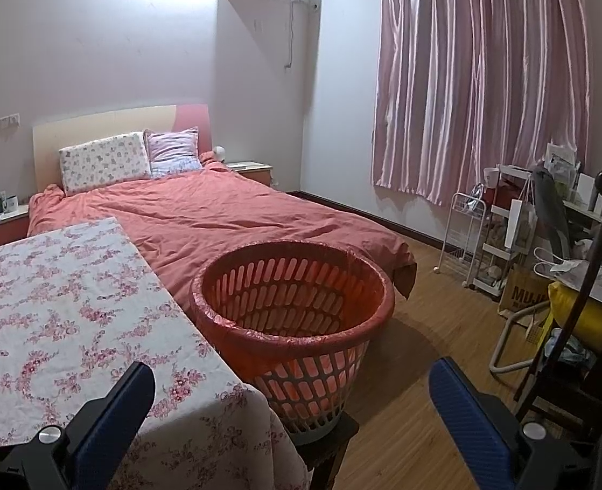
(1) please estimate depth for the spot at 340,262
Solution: 0.54 meters
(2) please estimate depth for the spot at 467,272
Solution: 2.05 meters
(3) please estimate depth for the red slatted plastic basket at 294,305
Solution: 0.59 meters
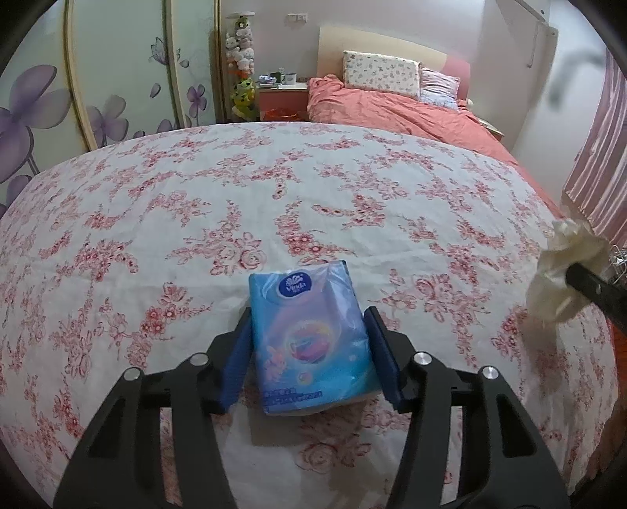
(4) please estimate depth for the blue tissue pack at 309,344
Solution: 0.09 meters
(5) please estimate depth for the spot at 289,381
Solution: 0.08 meters
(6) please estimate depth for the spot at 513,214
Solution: 0.22 meters
